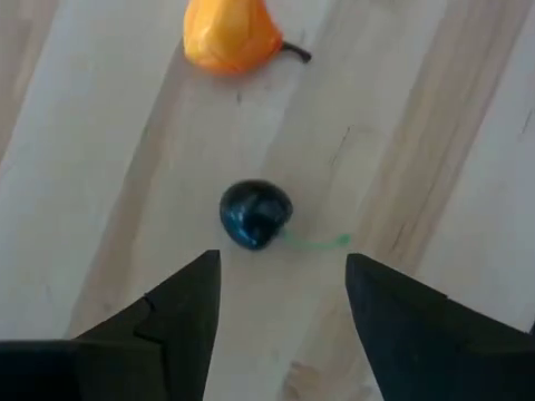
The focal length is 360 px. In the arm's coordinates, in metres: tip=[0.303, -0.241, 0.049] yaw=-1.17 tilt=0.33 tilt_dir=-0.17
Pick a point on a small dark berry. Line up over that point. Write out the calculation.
Small dark berry: at (256, 214)
Where the gripper would land: (267, 251)
Gap right in the picture ~ -0.005 m
Gap up in the picture ~ 0.014 m
Picture right, in the arm's axes = (cos(yaw), sin(yaw)) = (cos(-1.17), sin(-1.17)) = (0.390, -0.921)
Picture up, in the arm's axes = (-sin(yaw), cos(yaw)) = (0.921, 0.390)
Move = gap right * picture right + gap up * picture up = -0.005 * (0.390, -0.921) + 0.014 * (0.921, 0.390) = (0.011, 0.010) m
Target = tip + move = (0.303, -0.241) + (0.011, 0.010) = (0.314, -0.231) m
Distance to move = sqrt(0.011**2 + 0.010**2) = 0.015 m
Lined up already (within 0.02 m)? 0.015 < 0.02, so yes
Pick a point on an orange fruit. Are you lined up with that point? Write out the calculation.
Orange fruit: at (230, 32)
Where the gripper would land: (267, 251)
Gap right in the picture ~ -0.014 m
Gap up in the picture ~ 0.073 m
Picture right, in the arm's axes = (cos(yaw), sin(yaw)) = (cos(-1.17), sin(-1.17)) = (0.390, -0.921)
Picture up, in the arm's axes = (-sin(yaw), cos(yaw)) = (0.921, 0.390)
Move = gap right * picture right + gap up * picture up = -0.014 * (0.390, -0.921) + 0.073 * (0.921, 0.390) = (0.062, 0.041) m
Target = tip + move = (0.303, -0.241) + (0.062, 0.041) = (0.365, -0.200) m
Distance to move = sqrt(0.062**2 + 0.041**2) = 0.074 m
Lined up (within 0.02 m)? 0.074 >= 0.02, so no
